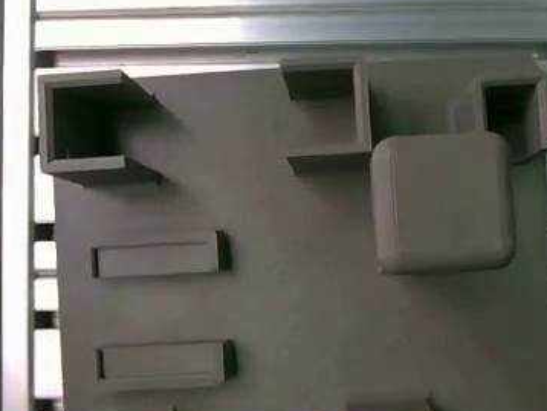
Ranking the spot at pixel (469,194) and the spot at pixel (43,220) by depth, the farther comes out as the spot at pixel (43,220).
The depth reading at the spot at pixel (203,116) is 27.3 centimetres.
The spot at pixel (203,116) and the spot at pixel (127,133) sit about 3.5 centimetres from each other.
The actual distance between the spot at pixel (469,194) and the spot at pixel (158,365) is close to 17.6 centimetres.
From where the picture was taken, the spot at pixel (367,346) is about 25.6 centimetres away.
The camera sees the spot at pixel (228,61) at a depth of 28.1 centimetres.
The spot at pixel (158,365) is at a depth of 25.6 centimetres.
